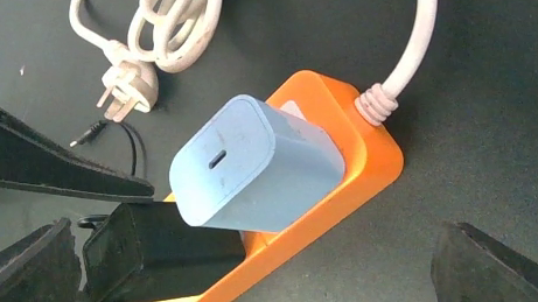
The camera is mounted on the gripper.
> In this view, are the fingertips located to the left of the orange power strip located at [372, 156]? Answer yes or no.
yes
> Which direction, right or left, gets the orange power strip located at [372, 156] over to the light blue plug located at [259, 166]?
left
> Is a 3 centimeters forward movement of the gripper going to overshoot the orange power strip located at [372, 156] with the fingertips? Answer yes or no.
no
